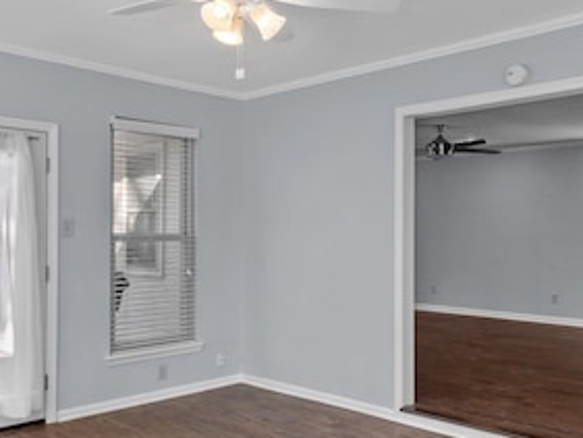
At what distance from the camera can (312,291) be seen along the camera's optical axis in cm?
506

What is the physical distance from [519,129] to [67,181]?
4.87m

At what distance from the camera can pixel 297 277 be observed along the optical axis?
5.19 metres

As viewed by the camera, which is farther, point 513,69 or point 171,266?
point 171,266

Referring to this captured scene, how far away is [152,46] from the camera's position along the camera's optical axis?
4.44 m

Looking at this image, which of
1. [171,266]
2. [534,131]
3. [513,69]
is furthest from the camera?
[534,131]

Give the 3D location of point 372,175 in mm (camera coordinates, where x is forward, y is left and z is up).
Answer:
(4617, -641, 331)

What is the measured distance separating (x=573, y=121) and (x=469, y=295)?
3.68 metres

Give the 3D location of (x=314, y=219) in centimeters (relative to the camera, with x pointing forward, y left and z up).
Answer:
(507, -22, 0)

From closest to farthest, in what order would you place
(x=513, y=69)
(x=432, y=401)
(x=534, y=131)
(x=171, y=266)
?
1. (x=513, y=69)
2. (x=432, y=401)
3. (x=171, y=266)
4. (x=534, y=131)

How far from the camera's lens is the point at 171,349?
5297 millimetres

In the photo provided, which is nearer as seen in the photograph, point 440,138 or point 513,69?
point 513,69

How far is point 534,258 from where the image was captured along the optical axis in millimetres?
8281

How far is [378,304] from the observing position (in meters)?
4.53

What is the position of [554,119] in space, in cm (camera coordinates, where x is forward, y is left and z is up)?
(619, -286, 108)

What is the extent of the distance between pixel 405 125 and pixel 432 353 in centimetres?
305

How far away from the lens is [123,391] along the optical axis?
5059 millimetres

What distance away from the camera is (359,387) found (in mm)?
4636

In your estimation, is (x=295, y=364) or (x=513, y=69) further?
(x=295, y=364)

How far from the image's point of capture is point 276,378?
534cm

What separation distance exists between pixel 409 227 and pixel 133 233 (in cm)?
225

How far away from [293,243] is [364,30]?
203 cm

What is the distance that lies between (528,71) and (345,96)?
160cm
